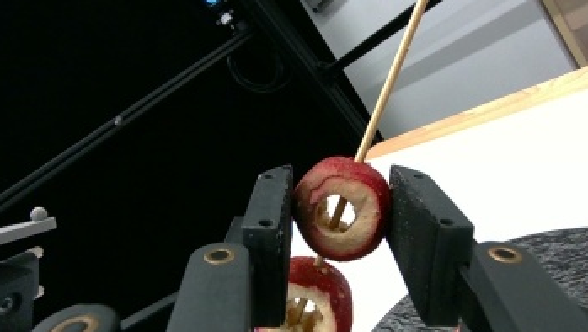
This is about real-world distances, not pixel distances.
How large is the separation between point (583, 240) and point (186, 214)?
1.210 meters

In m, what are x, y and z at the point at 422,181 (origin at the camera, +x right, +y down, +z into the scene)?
(0.032, 0.004, 0.090)

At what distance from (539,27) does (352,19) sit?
2.171ft

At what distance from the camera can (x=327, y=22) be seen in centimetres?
155.4

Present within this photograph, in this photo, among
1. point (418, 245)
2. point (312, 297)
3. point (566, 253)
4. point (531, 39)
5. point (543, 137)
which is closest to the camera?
point (418, 245)

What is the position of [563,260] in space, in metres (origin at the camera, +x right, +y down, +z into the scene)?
(0.133, 0.047, 0.172)

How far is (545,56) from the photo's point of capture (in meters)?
1.188

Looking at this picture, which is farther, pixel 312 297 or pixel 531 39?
pixel 531 39

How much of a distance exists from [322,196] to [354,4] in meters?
1.508

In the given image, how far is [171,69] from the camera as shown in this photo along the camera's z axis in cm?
129.3

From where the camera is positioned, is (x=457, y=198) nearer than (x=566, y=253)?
No

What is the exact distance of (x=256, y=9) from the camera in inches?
53.92

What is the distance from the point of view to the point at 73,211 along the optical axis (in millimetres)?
1095

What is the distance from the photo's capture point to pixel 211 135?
1.343 meters

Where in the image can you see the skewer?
(393, 66)

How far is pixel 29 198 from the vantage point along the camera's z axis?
104.0cm

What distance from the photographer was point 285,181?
0.097m

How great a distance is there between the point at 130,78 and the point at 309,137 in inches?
27.34
